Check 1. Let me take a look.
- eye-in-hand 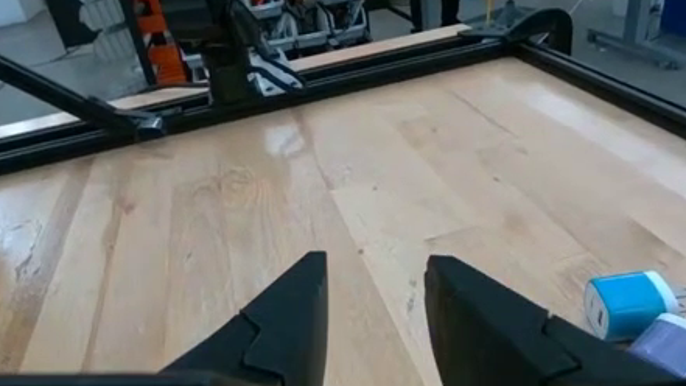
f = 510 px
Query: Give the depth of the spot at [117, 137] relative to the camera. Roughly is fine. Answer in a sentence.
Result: The z-distance from the camera to the spot at [117, 137] is 0.58 m.
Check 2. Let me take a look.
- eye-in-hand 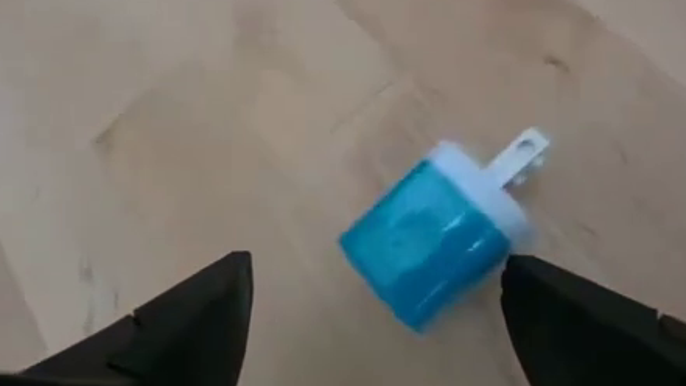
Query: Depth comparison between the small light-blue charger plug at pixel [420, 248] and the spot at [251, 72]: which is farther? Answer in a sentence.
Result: Between the spot at [251, 72] and the small light-blue charger plug at pixel [420, 248], the one that lies farther from the camera is the spot at [251, 72].
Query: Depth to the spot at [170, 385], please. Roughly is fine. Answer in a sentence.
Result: Judging by eye, the spot at [170, 385] is 0.07 m from the camera.
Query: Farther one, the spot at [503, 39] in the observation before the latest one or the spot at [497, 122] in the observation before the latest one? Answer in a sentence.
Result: As for the spot at [503, 39] in the observation before the latest one and the spot at [497, 122] in the observation before the latest one, the farther away is the spot at [503, 39] in the observation before the latest one.
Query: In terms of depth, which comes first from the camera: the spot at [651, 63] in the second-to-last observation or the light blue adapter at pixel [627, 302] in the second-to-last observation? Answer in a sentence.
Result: For the spot at [651, 63] in the second-to-last observation versus the light blue adapter at pixel [627, 302] in the second-to-last observation, closer to the camera is the light blue adapter at pixel [627, 302] in the second-to-last observation.
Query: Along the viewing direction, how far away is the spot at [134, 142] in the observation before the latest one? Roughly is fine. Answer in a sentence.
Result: The spot at [134, 142] in the observation before the latest one is at a depth of 0.59 m.
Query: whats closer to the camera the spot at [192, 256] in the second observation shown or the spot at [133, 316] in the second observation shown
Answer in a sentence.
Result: Weighing the spot at [192, 256] in the second observation shown against the spot at [133, 316] in the second observation shown for camera distance, the nearer is the spot at [133, 316] in the second observation shown.
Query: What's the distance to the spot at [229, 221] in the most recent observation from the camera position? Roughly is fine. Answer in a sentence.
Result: Along the camera's viewing axis, the spot at [229, 221] in the most recent observation is 0.14 m out.
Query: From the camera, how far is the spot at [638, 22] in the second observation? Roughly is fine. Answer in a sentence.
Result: The distance from the camera to the spot at [638, 22] in the second observation is 0.13 m.
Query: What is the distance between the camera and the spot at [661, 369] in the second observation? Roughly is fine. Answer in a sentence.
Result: The picture puts the spot at [661, 369] in the second observation at a depth of 0.06 m.
